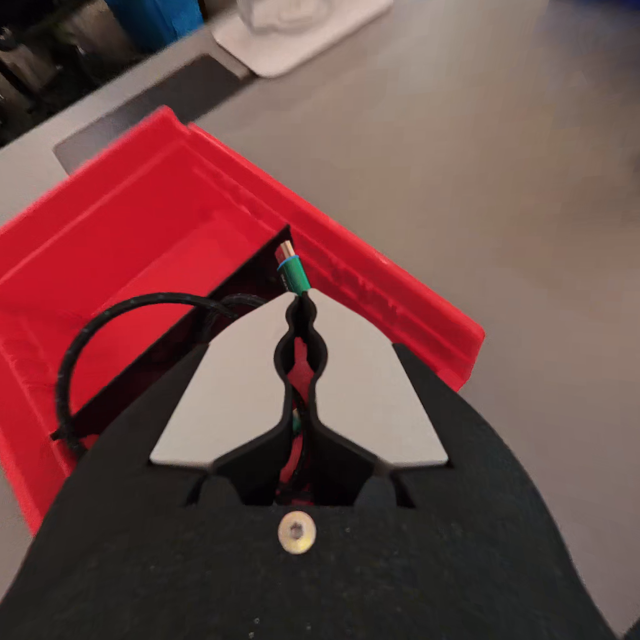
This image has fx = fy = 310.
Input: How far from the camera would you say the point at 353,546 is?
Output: Approx. 1.9 inches
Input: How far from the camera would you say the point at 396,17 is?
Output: Approx. 16.3 inches
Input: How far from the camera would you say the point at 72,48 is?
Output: Approx. 55.9 inches
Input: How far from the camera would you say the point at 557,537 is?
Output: Approx. 2.2 inches
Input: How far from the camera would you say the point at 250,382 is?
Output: Approx. 3.2 inches
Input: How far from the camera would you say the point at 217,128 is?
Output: Approx. 14.8 inches
